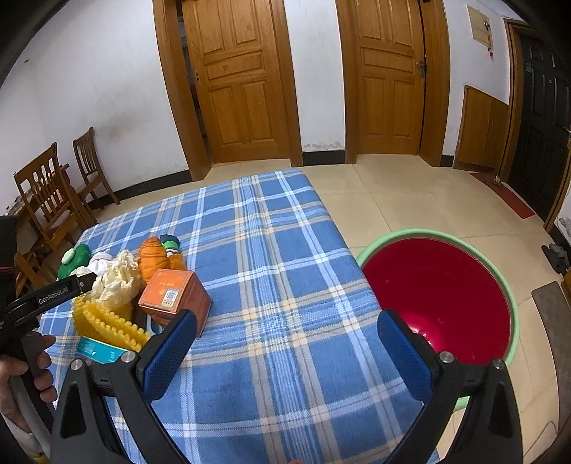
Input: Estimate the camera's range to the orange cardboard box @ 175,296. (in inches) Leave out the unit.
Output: 6.3
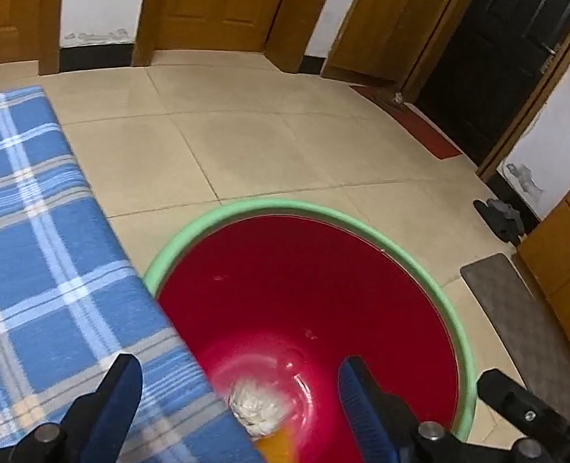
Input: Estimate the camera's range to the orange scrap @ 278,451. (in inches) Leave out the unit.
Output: 14.3
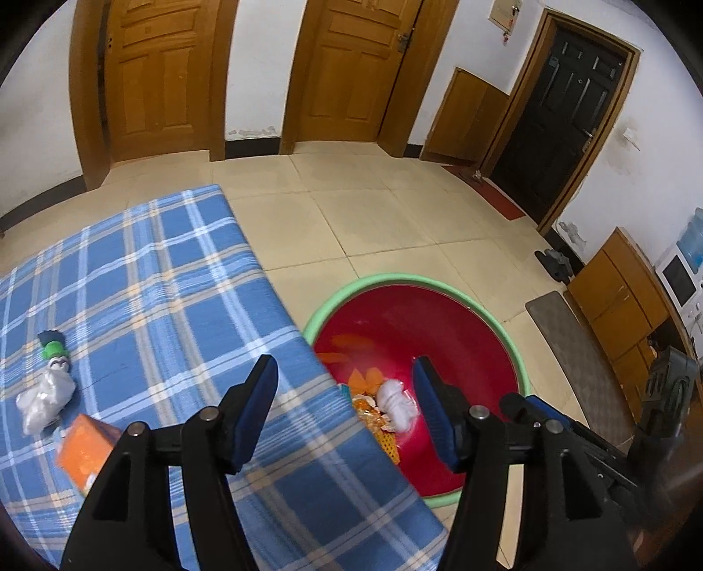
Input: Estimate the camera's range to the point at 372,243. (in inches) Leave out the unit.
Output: 46.6
